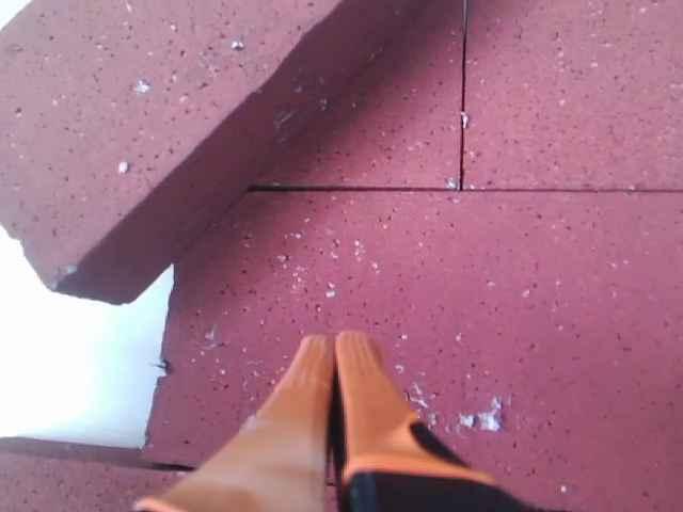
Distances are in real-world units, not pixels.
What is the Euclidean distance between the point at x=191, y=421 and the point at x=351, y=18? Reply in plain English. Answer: The distance is about 18.1 cm.
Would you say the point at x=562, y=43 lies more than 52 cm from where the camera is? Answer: no
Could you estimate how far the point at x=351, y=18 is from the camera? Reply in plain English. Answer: Approximately 21.7 cm.
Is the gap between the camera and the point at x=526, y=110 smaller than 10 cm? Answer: no
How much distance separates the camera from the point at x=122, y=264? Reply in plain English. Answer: 21.9 cm, roughly.
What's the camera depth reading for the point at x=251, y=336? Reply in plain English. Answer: Approximately 22.9 cm.
